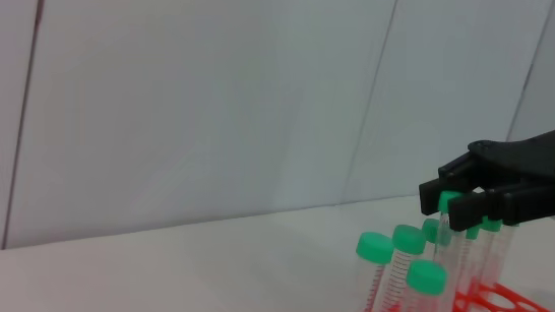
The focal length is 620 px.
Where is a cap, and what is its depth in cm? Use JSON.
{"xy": [425, 276], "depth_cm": 32.8}
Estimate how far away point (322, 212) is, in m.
0.721
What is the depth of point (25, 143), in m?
0.466
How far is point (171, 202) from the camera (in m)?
0.580
